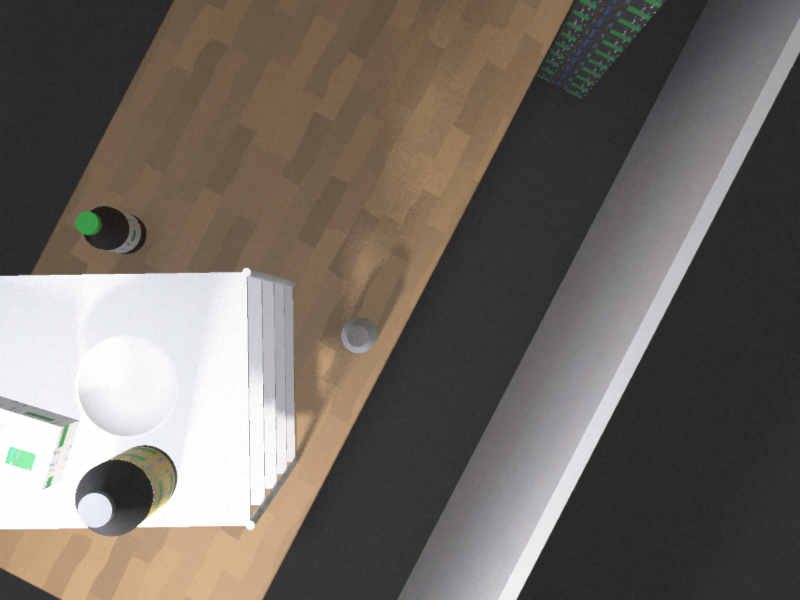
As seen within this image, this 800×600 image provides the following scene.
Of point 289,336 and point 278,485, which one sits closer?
point 278,485

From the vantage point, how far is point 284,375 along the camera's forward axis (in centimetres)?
168.5

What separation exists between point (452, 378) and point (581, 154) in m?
0.558

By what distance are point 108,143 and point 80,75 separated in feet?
2.961

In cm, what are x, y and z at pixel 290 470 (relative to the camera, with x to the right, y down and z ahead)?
(-15.2, 23.6, 170.2)

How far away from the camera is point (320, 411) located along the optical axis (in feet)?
5.996

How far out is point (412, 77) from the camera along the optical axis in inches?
72.13

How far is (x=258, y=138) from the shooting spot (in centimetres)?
183.2

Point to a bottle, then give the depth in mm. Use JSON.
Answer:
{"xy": [112, 230], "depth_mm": 1663}

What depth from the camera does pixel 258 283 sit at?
141.7 centimetres

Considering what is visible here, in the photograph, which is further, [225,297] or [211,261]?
[211,261]

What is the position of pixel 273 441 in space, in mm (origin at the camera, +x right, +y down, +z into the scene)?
(-159, 178, 1550)

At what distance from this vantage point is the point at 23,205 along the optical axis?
2.657 m

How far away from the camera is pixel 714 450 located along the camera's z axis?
104.31 inches

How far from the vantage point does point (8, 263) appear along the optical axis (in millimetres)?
2656

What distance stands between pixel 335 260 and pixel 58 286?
0.607 meters

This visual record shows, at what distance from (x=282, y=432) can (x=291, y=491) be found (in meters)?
0.176

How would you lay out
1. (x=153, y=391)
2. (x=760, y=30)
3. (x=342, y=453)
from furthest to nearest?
(x=342, y=453)
(x=760, y=30)
(x=153, y=391)
